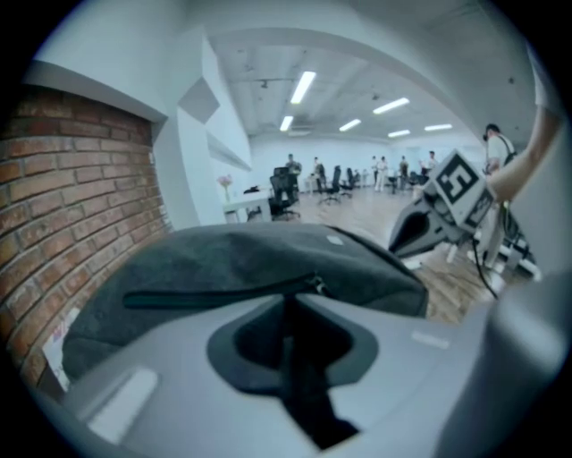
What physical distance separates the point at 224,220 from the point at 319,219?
208.5 cm

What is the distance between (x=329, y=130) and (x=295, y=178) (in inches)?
147.77

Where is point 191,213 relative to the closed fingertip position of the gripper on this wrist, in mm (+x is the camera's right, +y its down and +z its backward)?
(-556, -146, -569)

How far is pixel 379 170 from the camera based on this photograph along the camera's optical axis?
437.2 centimetres

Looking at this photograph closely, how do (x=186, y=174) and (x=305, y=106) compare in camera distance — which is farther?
(x=305, y=106)

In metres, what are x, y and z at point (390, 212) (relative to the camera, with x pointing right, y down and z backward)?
(2.411, -0.396, -2.673)

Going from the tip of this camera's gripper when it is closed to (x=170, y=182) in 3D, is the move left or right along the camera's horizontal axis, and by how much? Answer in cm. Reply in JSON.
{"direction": "left", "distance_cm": 65.7}

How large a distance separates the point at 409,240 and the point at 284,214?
10.155 feet

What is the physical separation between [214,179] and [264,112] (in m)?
3.84

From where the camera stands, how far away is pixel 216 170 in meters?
1.61

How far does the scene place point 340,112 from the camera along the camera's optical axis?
3.44 metres

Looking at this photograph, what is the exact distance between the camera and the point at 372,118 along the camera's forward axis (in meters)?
3.48

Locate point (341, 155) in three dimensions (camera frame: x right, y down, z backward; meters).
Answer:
(2.244, -3.028, -4.845)

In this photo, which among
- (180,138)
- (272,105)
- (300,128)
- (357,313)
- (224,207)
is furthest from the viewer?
(300,128)

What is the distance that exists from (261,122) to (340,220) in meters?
4.20

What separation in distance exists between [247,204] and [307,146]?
4.64m

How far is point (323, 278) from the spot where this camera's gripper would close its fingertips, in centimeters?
3.0

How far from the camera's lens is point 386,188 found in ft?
14.83

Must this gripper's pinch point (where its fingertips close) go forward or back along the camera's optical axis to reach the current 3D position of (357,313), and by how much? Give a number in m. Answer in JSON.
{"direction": "back", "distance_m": 0.048}

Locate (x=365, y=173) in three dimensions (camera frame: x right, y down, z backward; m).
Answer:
(3.365, -2.385, -5.060)

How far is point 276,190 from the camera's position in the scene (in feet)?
8.70

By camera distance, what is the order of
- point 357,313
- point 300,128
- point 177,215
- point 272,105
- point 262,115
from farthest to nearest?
point 300,128 > point 262,115 > point 272,105 > point 177,215 > point 357,313

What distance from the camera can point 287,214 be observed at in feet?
10.69

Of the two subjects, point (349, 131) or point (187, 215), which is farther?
point (349, 131)

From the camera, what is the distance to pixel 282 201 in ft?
9.07

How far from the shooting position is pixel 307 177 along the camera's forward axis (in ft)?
16.87

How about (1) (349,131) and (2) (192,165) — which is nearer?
(2) (192,165)
